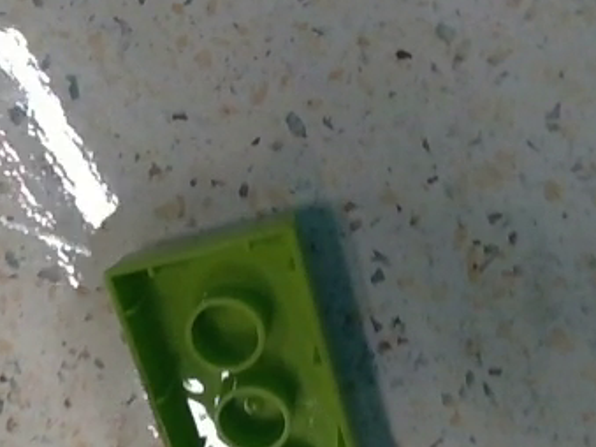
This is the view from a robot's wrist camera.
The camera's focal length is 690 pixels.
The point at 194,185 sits 4.6 inches from the camera.
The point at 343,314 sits 4.8 inches from the camera.
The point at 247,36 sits 4.4 inches from the camera.
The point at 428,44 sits 4.4 inches from the camera.
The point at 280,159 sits 4.6 inches from the camera.
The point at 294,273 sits 4.4 inches from the camera.
